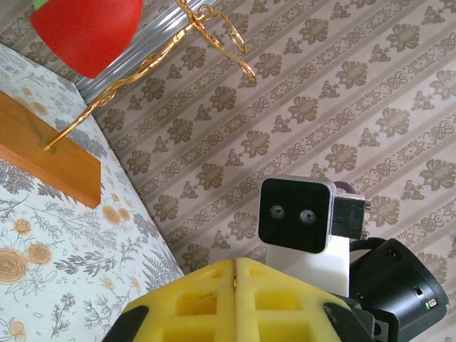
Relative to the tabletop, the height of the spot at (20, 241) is 0 mm.
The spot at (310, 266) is 263 mm above the tabletop.
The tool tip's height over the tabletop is 247 mm.
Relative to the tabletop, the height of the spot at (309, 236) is 273 mm.
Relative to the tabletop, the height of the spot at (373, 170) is 465 mm.
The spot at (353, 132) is 483 mm above the tabletop.
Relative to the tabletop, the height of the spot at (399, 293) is 302 mm.
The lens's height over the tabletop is 275 mm.
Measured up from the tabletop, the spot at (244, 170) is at 234 mm.
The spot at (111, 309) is 0 mm above the tabletop.
